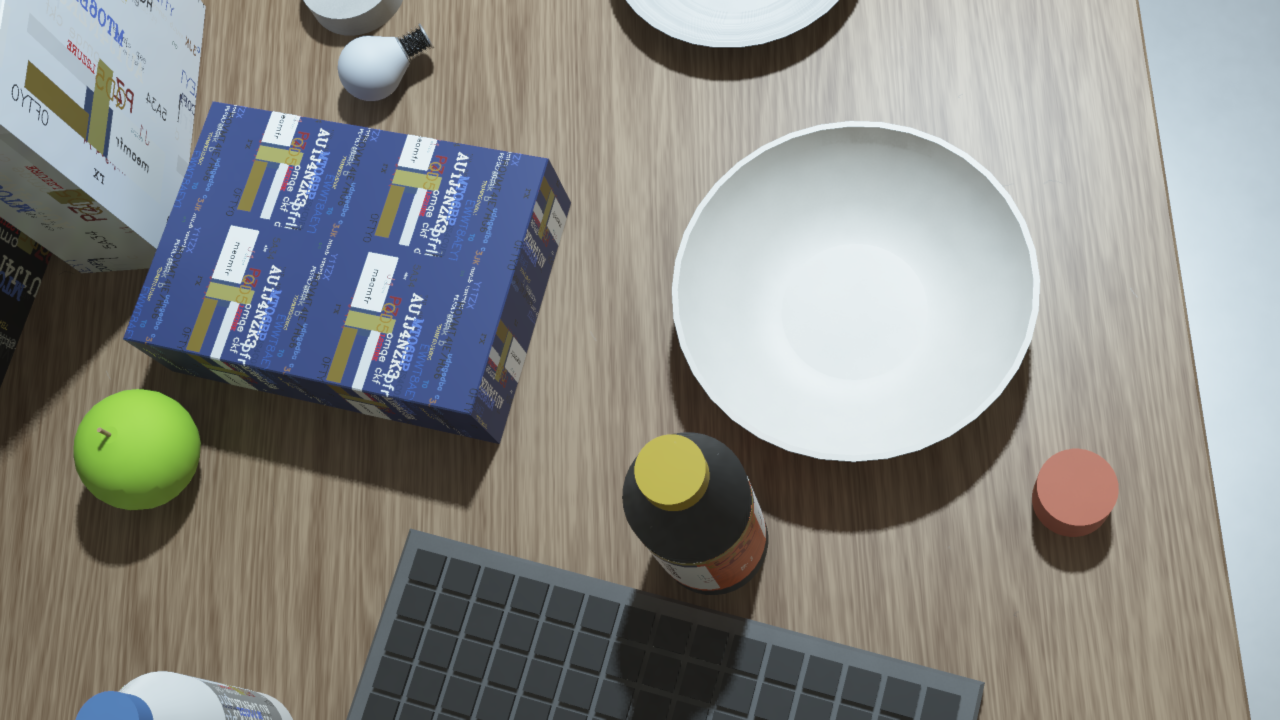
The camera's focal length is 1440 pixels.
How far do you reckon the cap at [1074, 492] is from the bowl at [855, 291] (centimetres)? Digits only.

15.6

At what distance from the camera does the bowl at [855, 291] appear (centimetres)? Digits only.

76.3

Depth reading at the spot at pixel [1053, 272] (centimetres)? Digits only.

75.2

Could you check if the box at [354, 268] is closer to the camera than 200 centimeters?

Yep.

